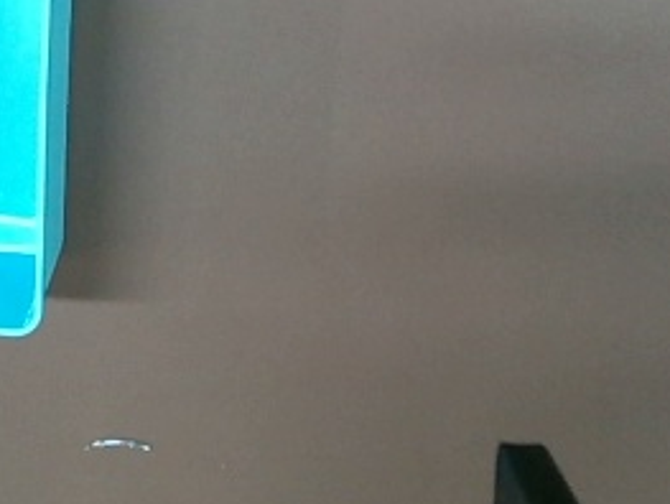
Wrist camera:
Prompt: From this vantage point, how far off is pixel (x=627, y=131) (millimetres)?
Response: 616 millimetres.

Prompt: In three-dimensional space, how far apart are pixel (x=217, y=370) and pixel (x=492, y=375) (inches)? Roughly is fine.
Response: 7 inches.

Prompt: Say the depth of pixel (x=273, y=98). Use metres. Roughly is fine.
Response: 0.60 metres.

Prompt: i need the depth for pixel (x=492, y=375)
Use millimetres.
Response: 661 millimetres.

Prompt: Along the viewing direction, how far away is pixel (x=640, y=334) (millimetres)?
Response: 658 millimetres.

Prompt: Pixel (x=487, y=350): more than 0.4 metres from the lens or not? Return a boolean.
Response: True

